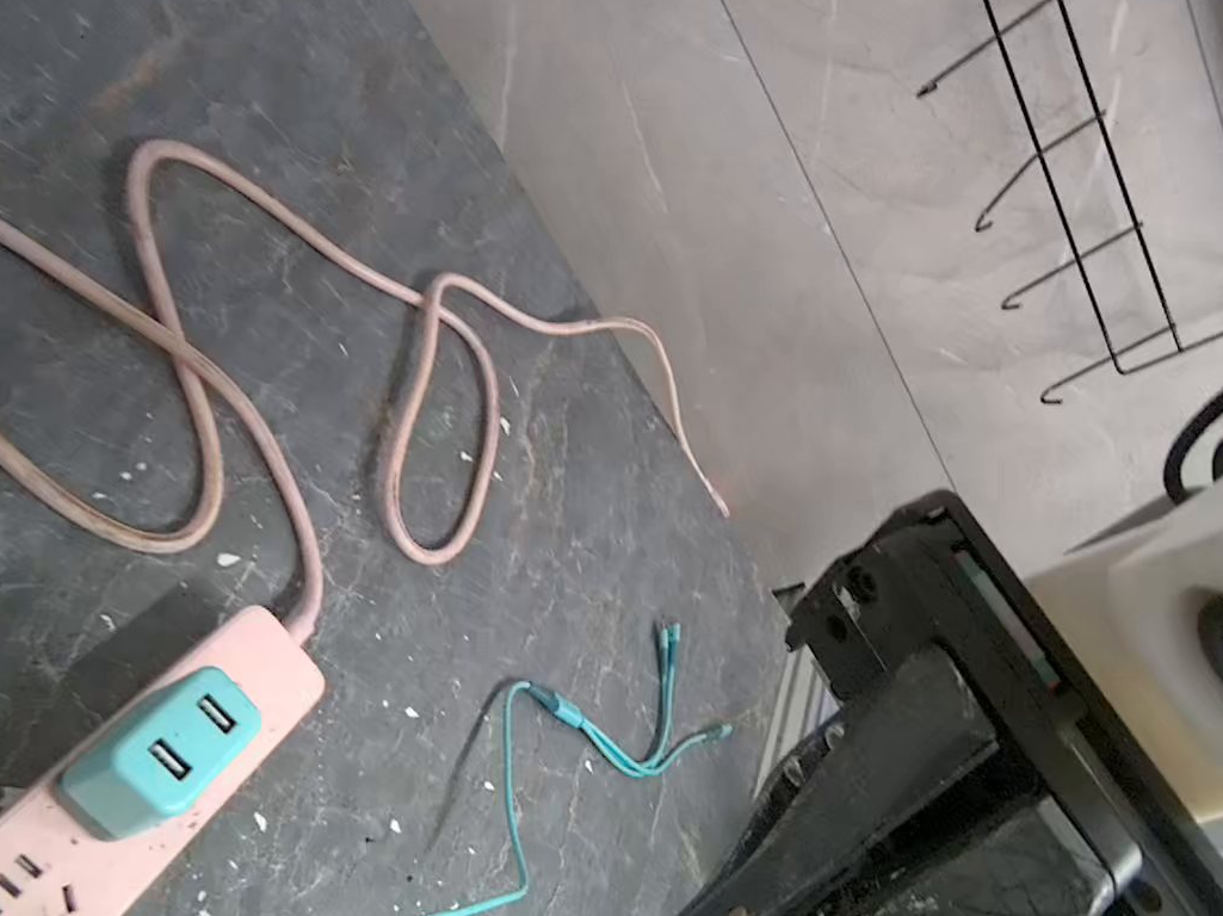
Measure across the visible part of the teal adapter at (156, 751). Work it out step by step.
Physical size ≈ 2.9 cm
Edge pixels: (125, 717), (198, 797)
Size in the image = sqrt((198 - 125)^2 + (797 - 717)^2) = 108 px
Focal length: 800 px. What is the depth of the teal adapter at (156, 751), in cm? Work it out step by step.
Depth = focal length * physical size / size in the image = 800 * 2.9 / 108 = 21.5 cm
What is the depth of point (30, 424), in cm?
28.9
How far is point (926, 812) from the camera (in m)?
0.143
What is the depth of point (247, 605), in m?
0.335
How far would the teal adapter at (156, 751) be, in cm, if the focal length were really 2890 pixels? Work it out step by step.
Depth = focal length * physical size / size in the image = 2890 * 2.9 / 108 = 77.6 cm
